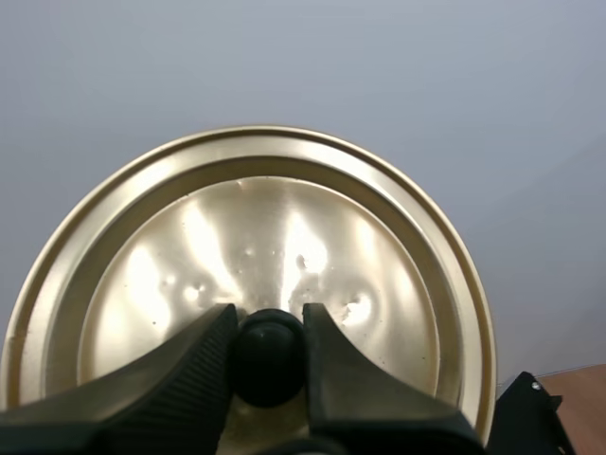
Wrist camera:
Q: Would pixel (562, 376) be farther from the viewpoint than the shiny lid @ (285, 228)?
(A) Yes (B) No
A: (A)
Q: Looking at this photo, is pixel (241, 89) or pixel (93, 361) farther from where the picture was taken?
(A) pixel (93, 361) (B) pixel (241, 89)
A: (B)
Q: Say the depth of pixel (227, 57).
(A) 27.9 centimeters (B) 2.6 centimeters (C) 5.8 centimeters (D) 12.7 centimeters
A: (A)
